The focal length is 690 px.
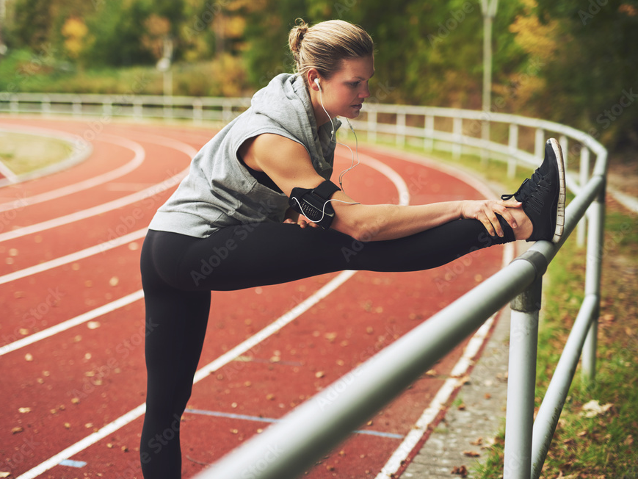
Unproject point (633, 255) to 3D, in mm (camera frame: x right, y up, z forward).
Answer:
(3201, -160, 7056)

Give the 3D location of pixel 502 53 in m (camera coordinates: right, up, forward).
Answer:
(5.59, 5.65, 21.05)

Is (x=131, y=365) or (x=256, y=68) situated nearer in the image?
(x=131, y=365)

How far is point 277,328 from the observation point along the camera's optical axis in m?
5.74

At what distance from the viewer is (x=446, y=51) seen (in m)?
25.1

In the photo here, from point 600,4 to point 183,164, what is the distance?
10025 millimetres

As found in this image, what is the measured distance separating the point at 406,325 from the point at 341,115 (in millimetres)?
3838

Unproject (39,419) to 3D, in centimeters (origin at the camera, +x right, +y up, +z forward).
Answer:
(-170, -109, 412)

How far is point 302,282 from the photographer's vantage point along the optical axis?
277 inches

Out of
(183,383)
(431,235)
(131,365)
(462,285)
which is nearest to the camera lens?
(431,235)

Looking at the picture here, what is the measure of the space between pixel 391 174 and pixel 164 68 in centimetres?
2148

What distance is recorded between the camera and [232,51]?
49.2 m

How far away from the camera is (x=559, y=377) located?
246 cm

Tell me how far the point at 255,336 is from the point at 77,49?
5880cm

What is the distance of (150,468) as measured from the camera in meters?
2.38

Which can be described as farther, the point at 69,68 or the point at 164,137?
the point at 69,68

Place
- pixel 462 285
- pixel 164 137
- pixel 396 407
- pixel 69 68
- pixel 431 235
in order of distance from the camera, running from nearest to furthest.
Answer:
pixel 431 235, pixel 396 407, pixel 462 285, pixel 164 137, pixel 69 68

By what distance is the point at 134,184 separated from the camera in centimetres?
1388

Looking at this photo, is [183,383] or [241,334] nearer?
[183,383]

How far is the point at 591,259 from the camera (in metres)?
3.53

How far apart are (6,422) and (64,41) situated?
6341 centimetres

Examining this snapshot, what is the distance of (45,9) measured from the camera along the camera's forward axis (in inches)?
2693

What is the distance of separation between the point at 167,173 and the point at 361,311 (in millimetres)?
10456
